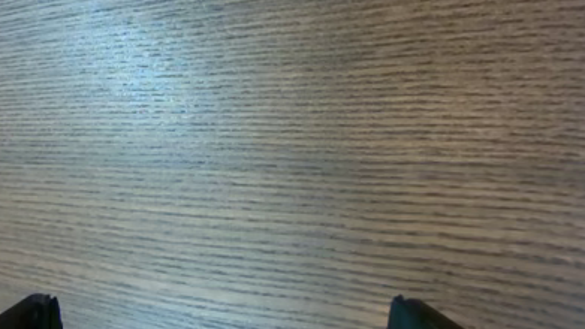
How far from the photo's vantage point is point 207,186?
0.157m

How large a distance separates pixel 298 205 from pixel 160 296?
0.211 feet

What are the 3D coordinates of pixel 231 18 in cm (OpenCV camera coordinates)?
(-1.9, -4.4, 14.4)

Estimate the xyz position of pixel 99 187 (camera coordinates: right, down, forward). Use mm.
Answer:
(-71, 9, 172)

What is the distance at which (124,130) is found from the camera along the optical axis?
0.164 m

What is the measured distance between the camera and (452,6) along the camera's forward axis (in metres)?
0.125

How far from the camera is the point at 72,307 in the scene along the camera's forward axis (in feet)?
0.613

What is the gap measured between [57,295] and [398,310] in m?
0.150

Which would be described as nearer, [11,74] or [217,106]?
[217,106]

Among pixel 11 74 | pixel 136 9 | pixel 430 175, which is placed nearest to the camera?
pixel 430 175

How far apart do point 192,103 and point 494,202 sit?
0.297 feet

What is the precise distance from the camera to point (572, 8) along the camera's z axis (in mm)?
118

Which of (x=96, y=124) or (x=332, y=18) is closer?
(x=332, y=18)

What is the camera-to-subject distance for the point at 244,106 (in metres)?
0.148

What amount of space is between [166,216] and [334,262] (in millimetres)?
59

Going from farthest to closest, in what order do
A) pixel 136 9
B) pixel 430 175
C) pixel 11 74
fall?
pixel 11 74
pixel 136 9
pixel 430 175

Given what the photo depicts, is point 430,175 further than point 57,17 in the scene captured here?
No

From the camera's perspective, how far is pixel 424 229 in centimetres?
13.7

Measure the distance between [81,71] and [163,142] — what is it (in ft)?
0.141

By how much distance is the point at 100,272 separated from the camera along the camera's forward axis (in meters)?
0.179

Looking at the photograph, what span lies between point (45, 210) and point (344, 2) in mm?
139

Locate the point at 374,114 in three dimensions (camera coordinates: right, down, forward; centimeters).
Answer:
(2.2, -1.4, 13.6)

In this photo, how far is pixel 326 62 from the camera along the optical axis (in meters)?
0.137
